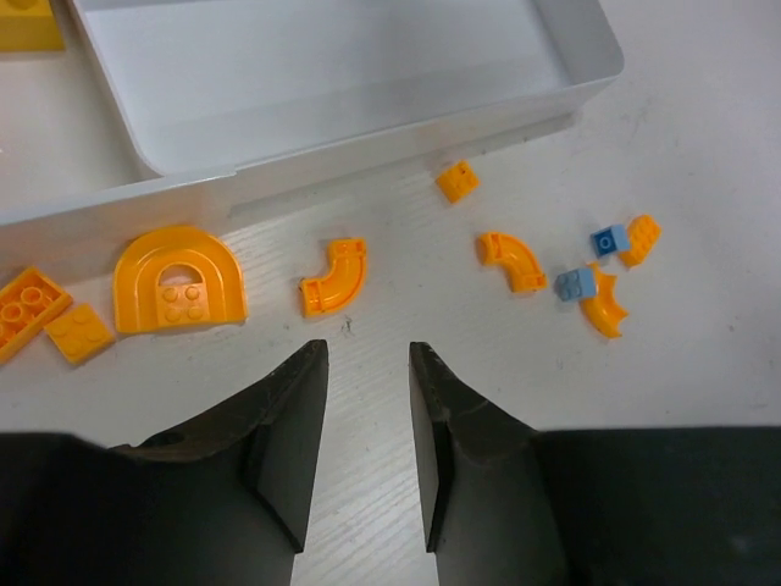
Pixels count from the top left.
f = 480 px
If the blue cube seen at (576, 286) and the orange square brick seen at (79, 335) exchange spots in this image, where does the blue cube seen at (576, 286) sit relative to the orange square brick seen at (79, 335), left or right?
left
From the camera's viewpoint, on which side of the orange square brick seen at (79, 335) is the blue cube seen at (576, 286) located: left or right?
right
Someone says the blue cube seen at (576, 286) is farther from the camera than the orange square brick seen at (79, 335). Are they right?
yes
